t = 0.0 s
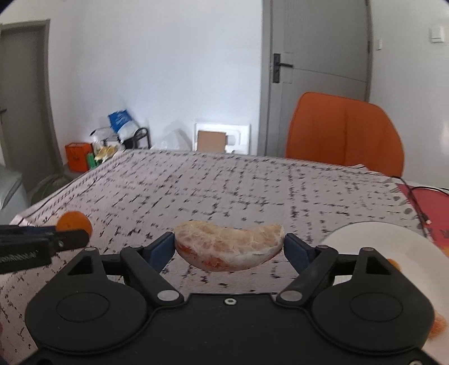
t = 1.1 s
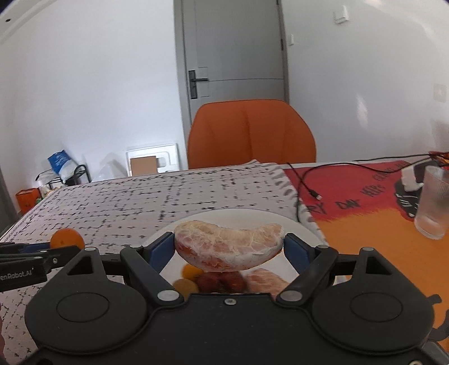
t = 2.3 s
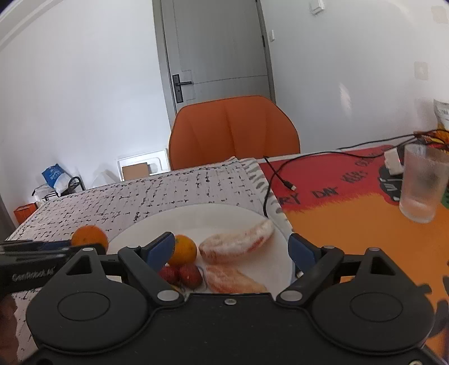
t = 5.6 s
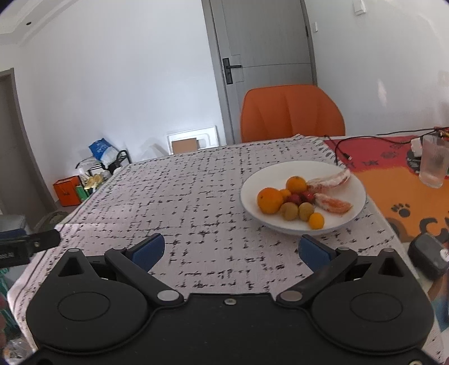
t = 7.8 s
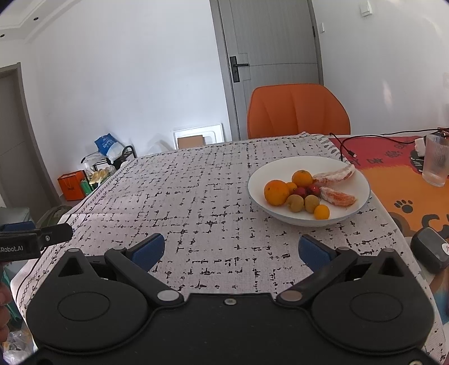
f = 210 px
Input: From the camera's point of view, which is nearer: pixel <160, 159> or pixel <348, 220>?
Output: pixel <348, 220>
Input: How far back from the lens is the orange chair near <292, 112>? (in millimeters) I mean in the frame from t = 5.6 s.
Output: 863
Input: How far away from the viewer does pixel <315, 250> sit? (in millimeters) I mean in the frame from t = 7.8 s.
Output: 102
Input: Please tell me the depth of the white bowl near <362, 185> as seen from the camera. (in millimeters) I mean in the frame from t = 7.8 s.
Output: 293
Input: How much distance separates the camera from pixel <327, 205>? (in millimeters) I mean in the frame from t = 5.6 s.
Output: 295
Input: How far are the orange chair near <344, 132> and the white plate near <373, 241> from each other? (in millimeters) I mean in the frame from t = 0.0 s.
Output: 571
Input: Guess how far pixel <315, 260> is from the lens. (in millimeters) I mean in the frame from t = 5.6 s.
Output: 101
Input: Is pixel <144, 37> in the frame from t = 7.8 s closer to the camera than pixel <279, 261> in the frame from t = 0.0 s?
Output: Nope
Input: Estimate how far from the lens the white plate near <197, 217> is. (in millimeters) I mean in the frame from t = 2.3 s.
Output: 258
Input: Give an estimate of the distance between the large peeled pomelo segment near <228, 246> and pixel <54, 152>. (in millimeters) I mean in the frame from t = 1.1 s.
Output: 2291
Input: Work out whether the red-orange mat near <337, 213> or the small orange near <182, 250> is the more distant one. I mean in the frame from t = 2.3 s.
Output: red-orange mat
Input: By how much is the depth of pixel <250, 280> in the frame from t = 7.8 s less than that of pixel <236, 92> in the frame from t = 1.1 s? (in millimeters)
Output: 1311
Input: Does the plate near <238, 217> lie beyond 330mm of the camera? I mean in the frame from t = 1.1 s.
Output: Nope
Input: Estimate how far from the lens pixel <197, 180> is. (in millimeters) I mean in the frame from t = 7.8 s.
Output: 454
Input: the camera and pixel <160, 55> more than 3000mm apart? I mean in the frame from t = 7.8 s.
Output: Nope
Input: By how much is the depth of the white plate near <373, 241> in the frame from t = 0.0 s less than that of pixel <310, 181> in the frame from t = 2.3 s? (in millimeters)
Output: 190
